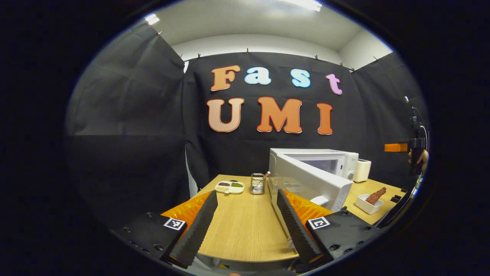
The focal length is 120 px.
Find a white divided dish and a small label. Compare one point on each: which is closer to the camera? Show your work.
White divided dish: at (223, 189), depth ≈ 57.6 cm
Small label: at (320, 221), depth ≈ 5.9 cm
Compare the depths: 5.9 < 57.6
Closer: small label
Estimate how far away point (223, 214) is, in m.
0.362
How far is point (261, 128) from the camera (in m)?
0.929
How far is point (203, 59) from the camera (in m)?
0.978
